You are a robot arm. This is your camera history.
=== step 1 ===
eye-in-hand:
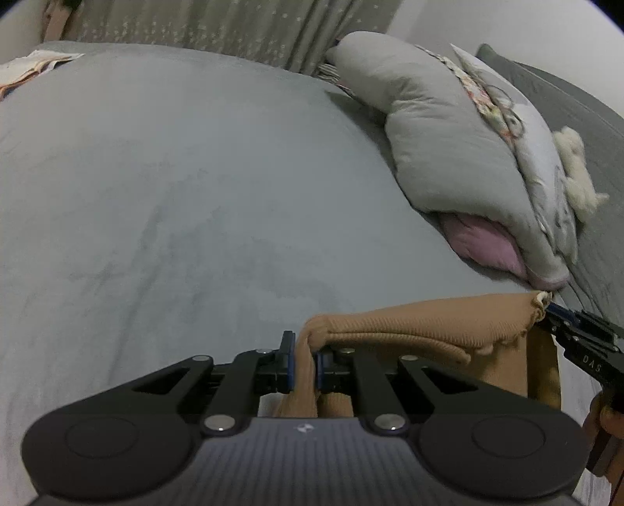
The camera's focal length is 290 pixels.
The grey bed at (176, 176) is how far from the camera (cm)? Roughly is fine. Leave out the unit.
34
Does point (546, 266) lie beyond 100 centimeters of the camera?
no
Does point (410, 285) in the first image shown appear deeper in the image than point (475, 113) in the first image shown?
no
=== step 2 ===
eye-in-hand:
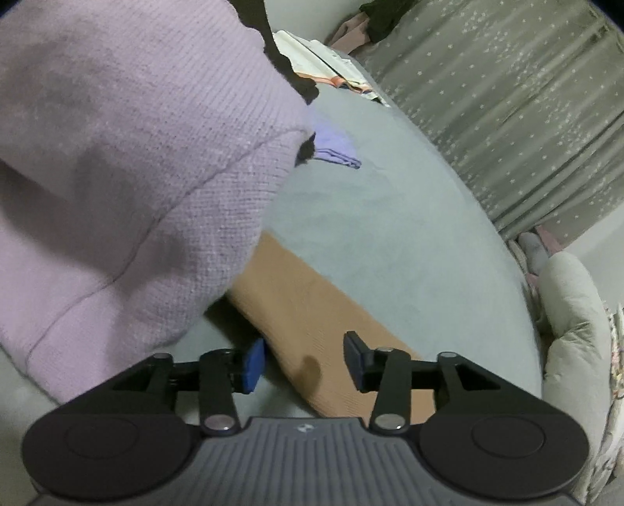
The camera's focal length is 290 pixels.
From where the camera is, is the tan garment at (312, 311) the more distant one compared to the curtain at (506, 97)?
no
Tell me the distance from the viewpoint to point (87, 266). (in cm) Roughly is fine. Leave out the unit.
11
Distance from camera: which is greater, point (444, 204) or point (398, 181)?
point (444, 204)
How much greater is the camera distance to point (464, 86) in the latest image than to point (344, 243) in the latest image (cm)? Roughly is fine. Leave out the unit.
132
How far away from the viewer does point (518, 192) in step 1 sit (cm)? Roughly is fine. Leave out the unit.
43
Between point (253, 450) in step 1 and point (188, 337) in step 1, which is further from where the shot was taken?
point (188, 337) in step 1
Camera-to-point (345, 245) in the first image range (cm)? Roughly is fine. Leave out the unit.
37
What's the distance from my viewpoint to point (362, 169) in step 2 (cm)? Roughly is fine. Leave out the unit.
44
